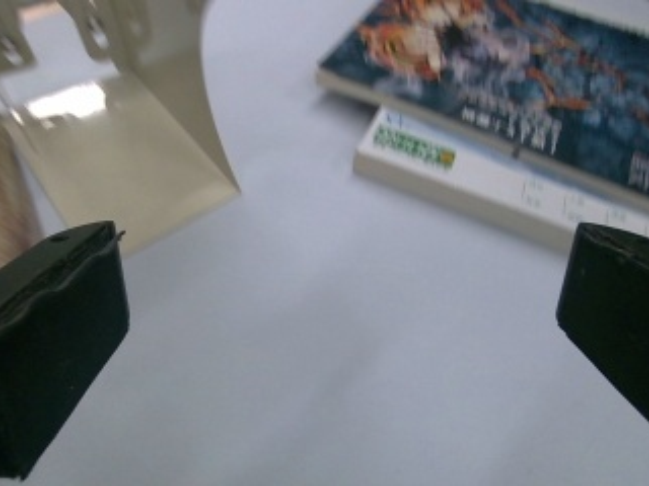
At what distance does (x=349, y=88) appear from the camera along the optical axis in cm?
27.5

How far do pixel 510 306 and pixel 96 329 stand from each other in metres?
0.20

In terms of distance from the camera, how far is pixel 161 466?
16.7cm

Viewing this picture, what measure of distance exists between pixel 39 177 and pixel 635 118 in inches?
14.11

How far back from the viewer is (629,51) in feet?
1.06

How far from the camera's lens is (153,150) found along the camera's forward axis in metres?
0.26

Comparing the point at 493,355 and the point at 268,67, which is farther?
the point at 268,67

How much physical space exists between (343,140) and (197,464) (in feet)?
0.64

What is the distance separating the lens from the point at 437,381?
0.20m

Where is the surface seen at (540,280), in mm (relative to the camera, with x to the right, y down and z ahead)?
(113, 20, 232)

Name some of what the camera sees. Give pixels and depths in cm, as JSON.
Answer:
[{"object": "flat magazine", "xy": [554, 92], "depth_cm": 28.7}, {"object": "bookend", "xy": [128, 152], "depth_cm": 25.4}]

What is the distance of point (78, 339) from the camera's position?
6.9 cm

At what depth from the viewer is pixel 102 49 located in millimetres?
277

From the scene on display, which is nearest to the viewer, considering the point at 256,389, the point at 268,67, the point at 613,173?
the point at 256,389

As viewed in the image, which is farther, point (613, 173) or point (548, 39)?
point (548, 39)

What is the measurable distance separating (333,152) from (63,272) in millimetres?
217

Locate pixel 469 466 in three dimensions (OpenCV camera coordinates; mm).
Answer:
(59, 91, 179)

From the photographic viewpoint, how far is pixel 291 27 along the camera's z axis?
0.35m
